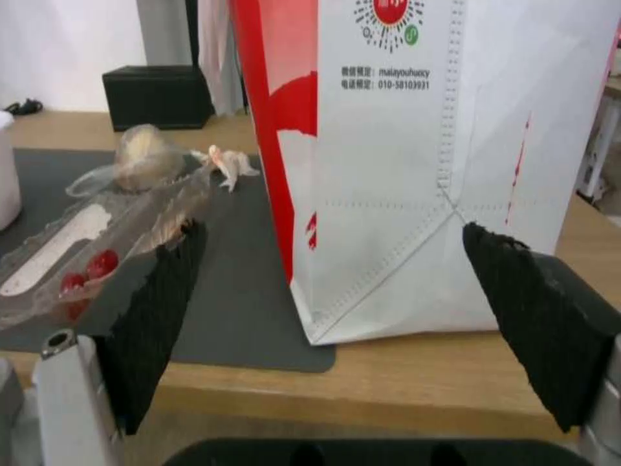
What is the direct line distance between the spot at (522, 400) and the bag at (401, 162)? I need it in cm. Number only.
17
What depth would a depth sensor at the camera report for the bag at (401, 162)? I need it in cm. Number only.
22
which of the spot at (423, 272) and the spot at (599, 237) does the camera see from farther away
spot at (599, 237)
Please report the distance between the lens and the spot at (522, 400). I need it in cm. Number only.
24
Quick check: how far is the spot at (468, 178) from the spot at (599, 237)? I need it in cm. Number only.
32
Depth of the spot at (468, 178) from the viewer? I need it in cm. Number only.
22
